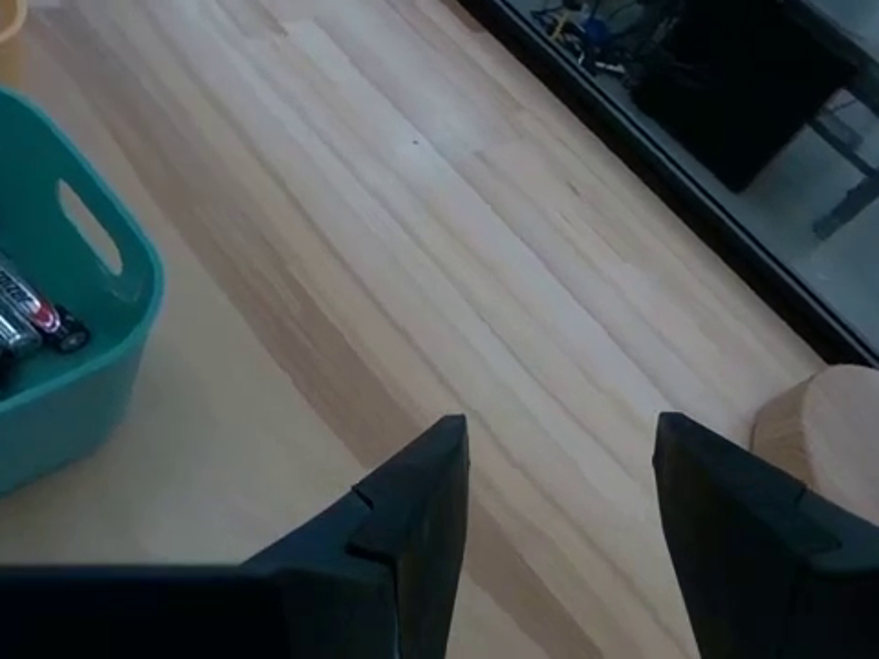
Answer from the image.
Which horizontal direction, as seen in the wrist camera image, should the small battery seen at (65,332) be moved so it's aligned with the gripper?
Right.
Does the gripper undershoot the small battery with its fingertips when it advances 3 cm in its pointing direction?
Yes.
